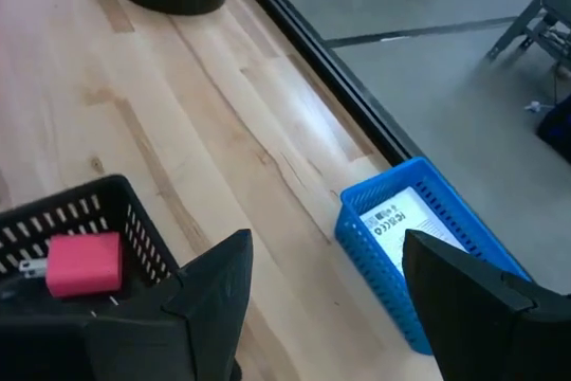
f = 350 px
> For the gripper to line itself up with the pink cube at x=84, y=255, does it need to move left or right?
left
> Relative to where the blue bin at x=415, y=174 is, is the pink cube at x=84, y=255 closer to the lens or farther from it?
closer
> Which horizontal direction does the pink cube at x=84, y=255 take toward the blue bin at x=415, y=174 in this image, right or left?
right
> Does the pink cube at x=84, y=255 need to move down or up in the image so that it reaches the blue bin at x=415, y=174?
up
